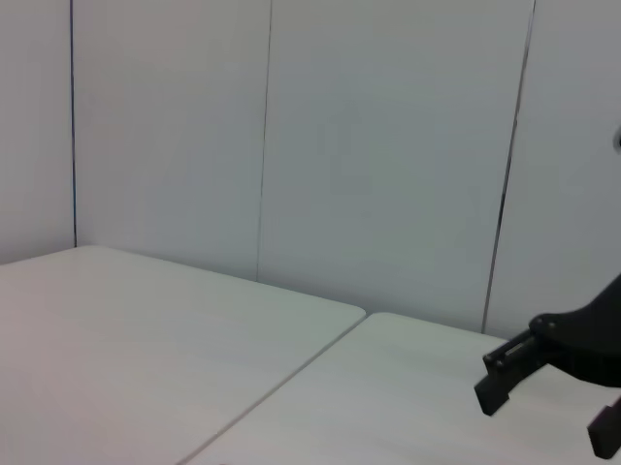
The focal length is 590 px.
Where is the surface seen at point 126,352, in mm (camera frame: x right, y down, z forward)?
(-208, 137, 699)

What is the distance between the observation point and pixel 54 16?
3.351 feet

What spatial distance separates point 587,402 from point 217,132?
0.662m

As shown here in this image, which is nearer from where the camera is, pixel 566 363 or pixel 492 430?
pixel 566 363

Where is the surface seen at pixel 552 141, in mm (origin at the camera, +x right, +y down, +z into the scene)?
(324, -123, 777)

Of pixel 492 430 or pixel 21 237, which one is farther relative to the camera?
pixel 21 237

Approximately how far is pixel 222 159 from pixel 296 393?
47.9 cm

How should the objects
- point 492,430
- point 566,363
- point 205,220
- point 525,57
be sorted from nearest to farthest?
point 566,363 → point 492,430 → point 525,57 → point 205,220

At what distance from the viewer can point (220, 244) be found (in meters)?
1.020

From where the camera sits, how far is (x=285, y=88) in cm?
91.9

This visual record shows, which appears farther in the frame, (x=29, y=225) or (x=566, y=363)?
(x=29, y=225)

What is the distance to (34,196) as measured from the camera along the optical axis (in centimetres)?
103.7

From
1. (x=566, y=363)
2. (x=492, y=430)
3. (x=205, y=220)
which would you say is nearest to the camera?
(x=566, y=363)

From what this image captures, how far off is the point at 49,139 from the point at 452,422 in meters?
0.827

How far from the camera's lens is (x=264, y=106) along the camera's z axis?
3.079 ft

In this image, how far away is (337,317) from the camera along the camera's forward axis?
0.857 metres

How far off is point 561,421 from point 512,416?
49 millimetres

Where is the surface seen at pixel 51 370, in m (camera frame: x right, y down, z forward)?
(-0.271, 0.146, 0.643)

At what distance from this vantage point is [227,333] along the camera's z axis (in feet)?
2.534

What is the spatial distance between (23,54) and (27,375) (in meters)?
0.594

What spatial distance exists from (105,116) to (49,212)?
19.9 cm

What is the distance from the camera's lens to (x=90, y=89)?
3.481 ft

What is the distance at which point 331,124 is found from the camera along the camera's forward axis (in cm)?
89.9
